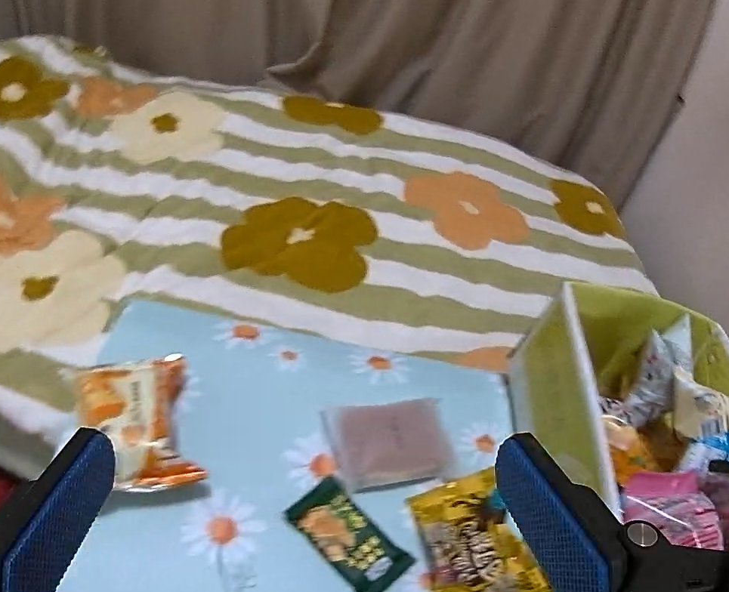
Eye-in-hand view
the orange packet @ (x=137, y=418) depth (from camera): 30.4 cm
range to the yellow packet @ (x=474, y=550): 30.5 cm
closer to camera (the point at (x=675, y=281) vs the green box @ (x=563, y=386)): the green box @ (x=563, y=386)
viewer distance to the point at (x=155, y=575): 27.4 cm
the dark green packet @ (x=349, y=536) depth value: 33.1 cm
